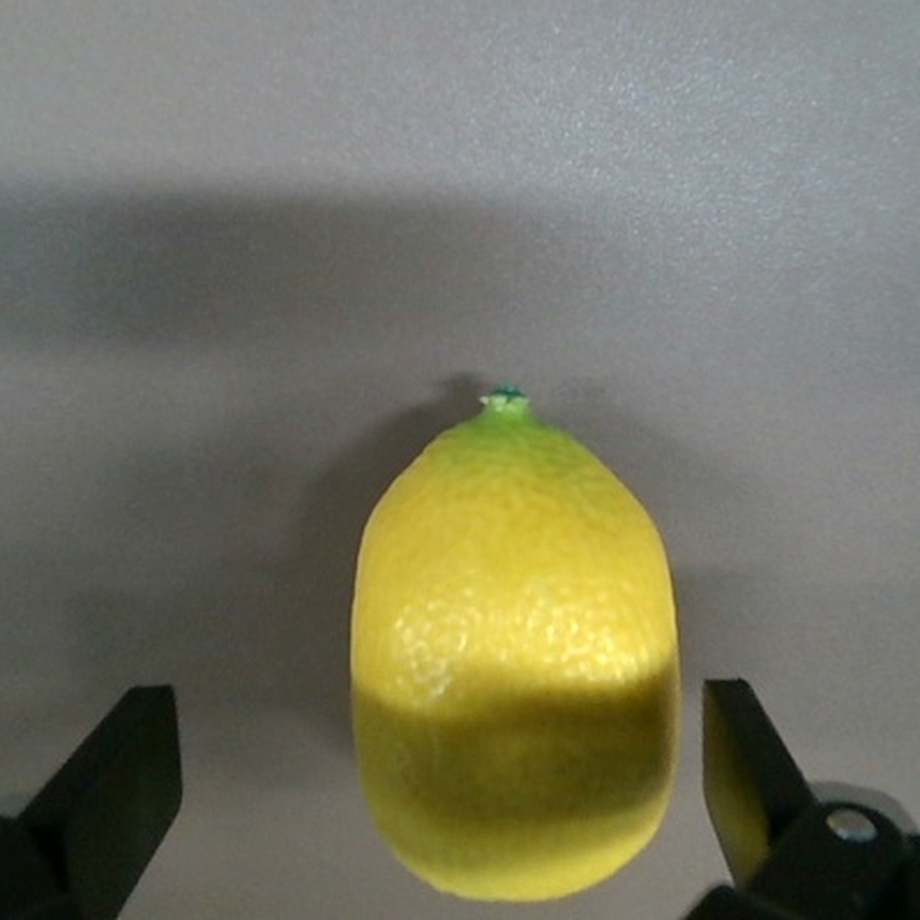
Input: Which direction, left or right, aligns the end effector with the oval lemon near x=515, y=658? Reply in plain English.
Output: To center on the oval lemon near x=515, y=658, the arm must translate right.
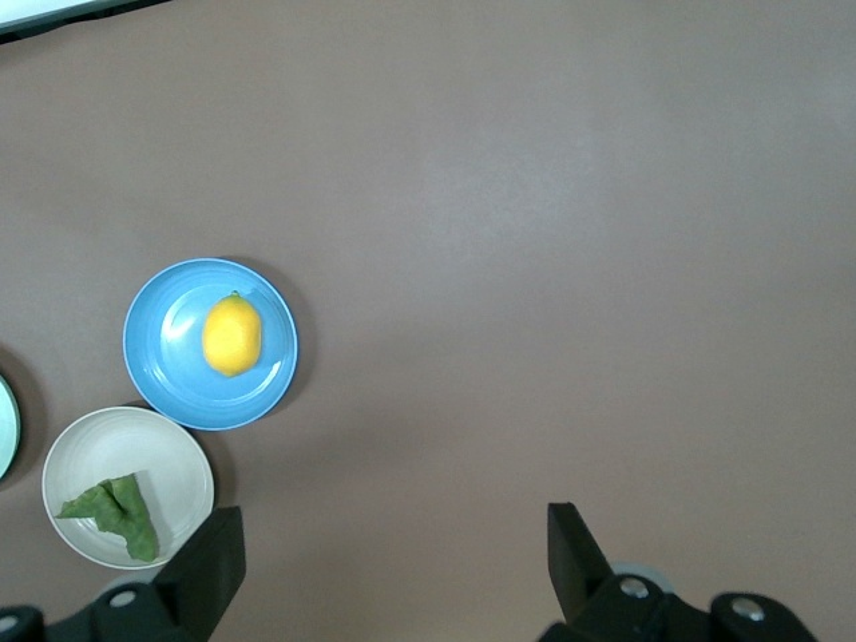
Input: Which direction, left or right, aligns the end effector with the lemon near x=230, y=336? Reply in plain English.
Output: To center on the lemon near x=230, y=336, the arm must translate left.
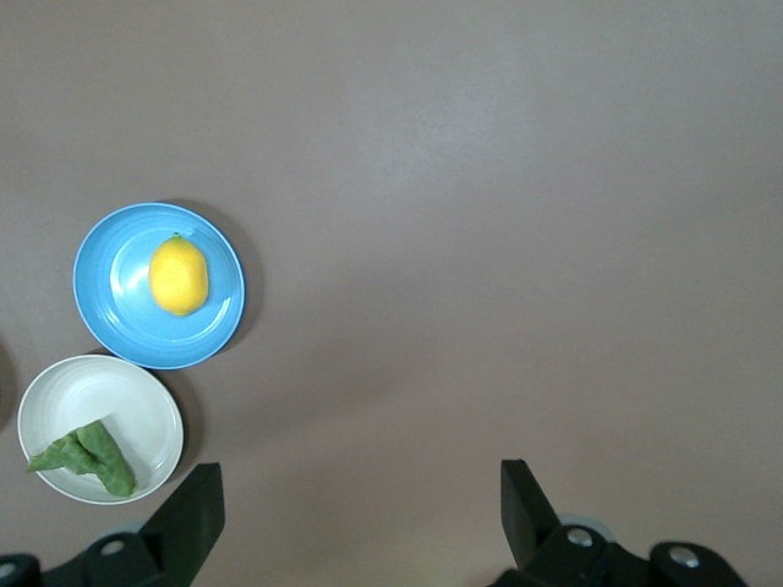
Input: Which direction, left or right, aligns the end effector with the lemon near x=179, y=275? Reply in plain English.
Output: To center on the lemon near x=179, y=275, the arm must translate left.
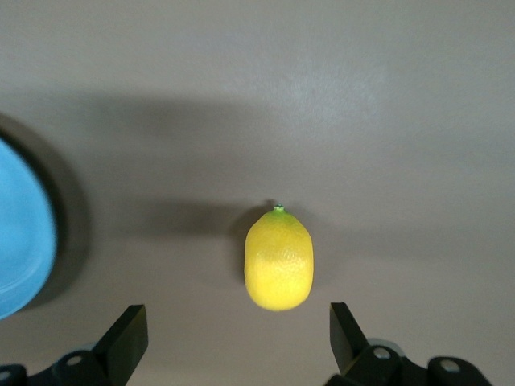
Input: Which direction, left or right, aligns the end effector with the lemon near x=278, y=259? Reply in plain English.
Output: To center on the lemon near x=278, y=259, the arm must translate right.
